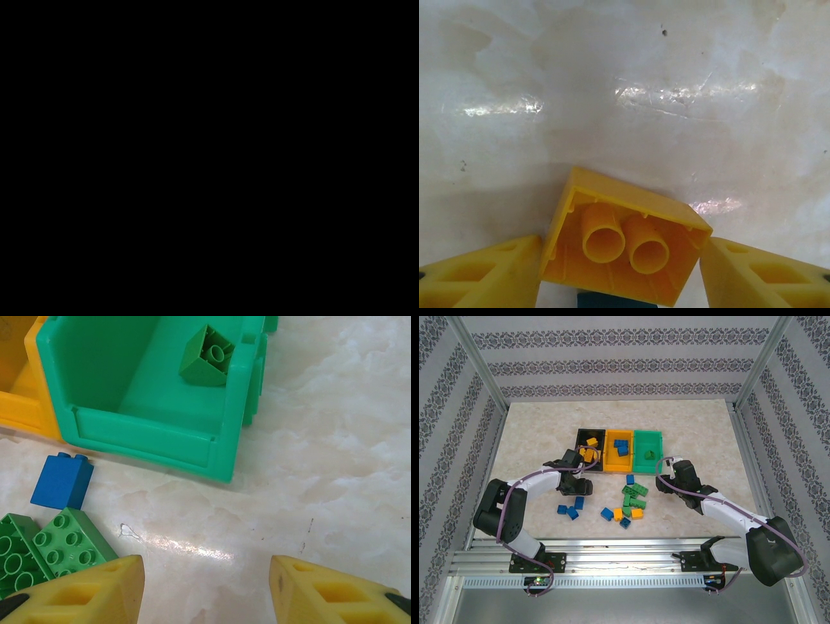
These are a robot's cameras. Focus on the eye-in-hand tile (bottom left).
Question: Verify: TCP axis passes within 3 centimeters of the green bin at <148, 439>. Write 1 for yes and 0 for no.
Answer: 0

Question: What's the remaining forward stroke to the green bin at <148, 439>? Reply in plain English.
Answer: The green bin at <148, 439> lies ahead of the gripper tips, along the gripper axis, by 7.8 centimeters.

